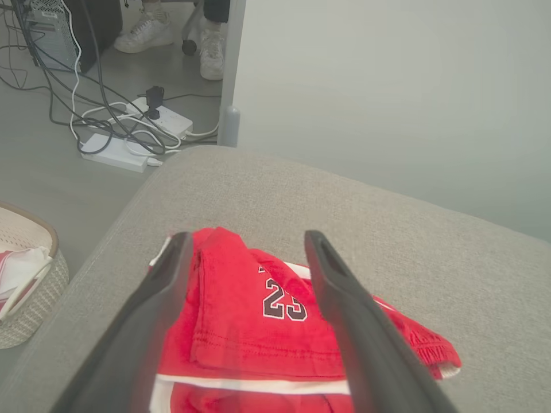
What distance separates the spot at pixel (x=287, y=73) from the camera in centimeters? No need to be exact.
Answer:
61 cm
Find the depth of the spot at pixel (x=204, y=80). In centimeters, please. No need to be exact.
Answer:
137 cm
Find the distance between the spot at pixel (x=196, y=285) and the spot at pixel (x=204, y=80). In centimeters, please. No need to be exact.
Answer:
139 cm
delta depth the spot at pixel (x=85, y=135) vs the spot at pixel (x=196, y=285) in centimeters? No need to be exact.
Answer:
74 cm
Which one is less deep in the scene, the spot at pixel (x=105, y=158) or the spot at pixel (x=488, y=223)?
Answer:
the spot at pixel (x=488, y=223)
